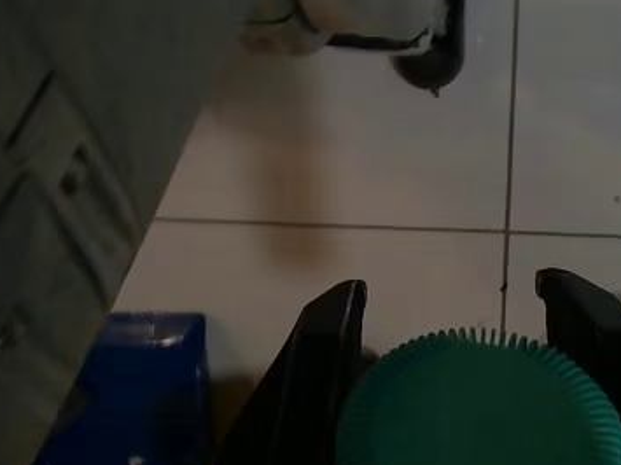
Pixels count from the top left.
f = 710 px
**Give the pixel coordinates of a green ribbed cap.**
(485, 444)

